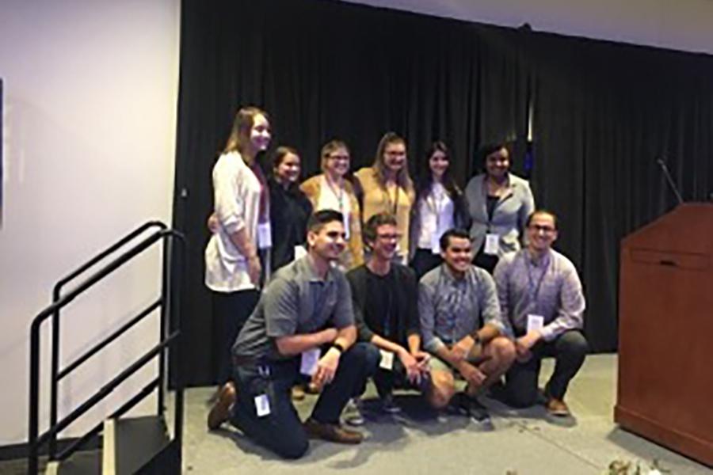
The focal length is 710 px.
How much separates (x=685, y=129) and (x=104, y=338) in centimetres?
462

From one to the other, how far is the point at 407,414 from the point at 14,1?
274cm

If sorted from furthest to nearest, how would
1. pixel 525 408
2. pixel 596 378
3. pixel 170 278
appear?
1. pixel 596 378
2. pixel 525 408
3. pixel 170 278

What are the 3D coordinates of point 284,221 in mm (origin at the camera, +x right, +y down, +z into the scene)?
(-392, -88, 3822)

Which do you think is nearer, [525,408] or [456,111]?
[525,408]

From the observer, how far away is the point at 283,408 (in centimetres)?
313

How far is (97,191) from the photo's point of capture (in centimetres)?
331

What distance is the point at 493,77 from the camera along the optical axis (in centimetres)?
488

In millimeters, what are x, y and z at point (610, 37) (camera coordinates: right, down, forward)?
(1932, -1522, 5379)

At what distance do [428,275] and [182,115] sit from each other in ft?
5.29

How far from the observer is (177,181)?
392 centimetres

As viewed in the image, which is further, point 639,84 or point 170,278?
point 639,84

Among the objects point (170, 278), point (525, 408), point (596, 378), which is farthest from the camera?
point (596, 378)

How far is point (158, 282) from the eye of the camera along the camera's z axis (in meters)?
3.47

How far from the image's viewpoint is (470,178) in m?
4.80

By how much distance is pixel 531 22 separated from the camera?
16.8 ft

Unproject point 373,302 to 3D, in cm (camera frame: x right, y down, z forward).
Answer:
(9, 33, 364)

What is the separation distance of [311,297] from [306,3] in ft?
6.64

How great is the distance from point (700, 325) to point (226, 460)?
2096 mm

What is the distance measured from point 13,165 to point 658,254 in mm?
2939

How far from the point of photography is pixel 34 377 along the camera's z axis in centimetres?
232

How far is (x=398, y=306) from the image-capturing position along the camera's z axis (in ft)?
12.0

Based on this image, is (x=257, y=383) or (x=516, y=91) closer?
(x=257, y=383)
